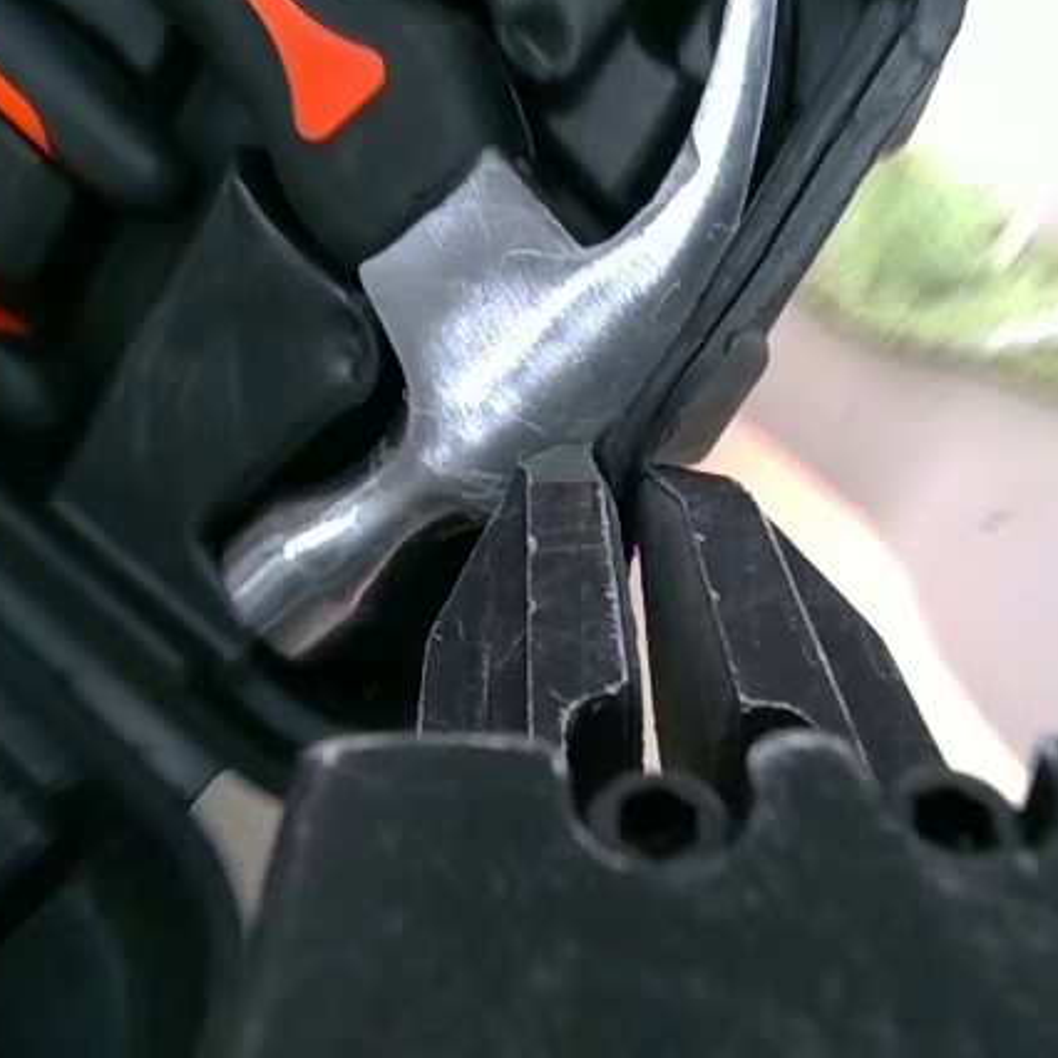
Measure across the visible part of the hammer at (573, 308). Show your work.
True size ≈ 3.5 cm
Endpoints: (455, 190), (647, 381)
Size in pixels = sqrt((647 - 455)^2 + (381 - 190)^2) = 271 px
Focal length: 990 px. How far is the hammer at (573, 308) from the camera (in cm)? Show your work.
Distance = focal length * true size / size in pixels = 990 * 3.5 / 271 = 12.8 cm
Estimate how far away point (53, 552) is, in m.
0.150
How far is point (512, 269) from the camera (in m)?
0.127
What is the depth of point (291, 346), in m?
0.143
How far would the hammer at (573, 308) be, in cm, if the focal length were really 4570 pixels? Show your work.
Distance = focal length * true size / size in pixels = 4570 * 3.5 / 271 = 59.0 cm
